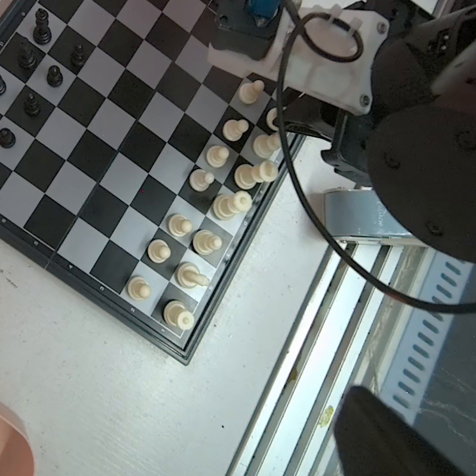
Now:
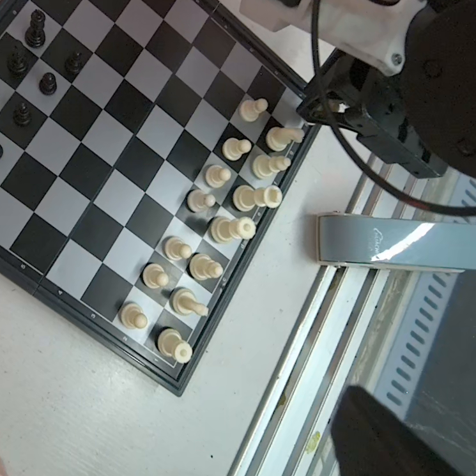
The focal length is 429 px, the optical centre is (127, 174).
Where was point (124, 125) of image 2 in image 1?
[127, 111]
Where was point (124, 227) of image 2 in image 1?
[129, 205]
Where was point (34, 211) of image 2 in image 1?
[44, 193]
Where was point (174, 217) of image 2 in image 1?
[176, 196]
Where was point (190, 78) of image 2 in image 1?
[188, 66]
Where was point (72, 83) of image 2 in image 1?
[77, 75]
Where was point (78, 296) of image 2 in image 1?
[87, 270]
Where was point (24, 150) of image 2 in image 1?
[35, 137]
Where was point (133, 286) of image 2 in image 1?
[139, 261]
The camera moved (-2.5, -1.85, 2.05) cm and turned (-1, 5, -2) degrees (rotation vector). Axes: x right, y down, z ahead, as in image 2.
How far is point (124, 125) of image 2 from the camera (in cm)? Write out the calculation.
Match in image 1: (127, 111)
Lens distortion: small, but non-square pixels can throw off triangulation
Estimated depth: about 30.6 cm
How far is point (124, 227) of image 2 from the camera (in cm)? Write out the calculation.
Match in image 1: (129, 205)
Lens distortion: small
Without the rotation = (129, 205) rotated by (1, -5, 2) degrees = (91, 197)
Parallax in x = 91 - 124 = -33 px
Pixels from centre = 91 - 127 = -36 px
Depth = (focal length * move right - pixels from centre * move ahead) / parallax = (429 * (-2.5) - (-36) * 2.05) / (-33) = (-1072.5 - (-73.8)) / (-33) = -998.7 / (-33) = 30.3 cm
